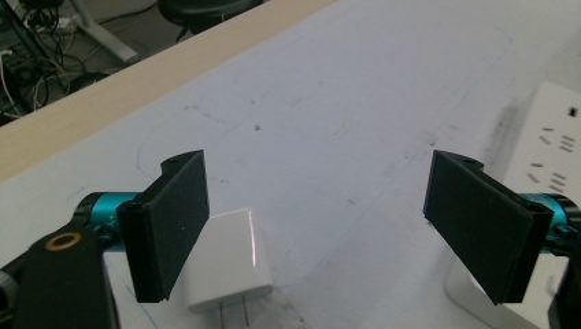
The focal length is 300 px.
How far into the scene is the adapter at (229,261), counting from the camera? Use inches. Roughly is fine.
Maybe 6 in.
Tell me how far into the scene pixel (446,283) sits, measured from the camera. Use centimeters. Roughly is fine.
Roughly 18 cm.
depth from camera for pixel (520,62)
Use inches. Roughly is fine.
That's 13 in.
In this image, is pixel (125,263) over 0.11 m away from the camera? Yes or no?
Yes.
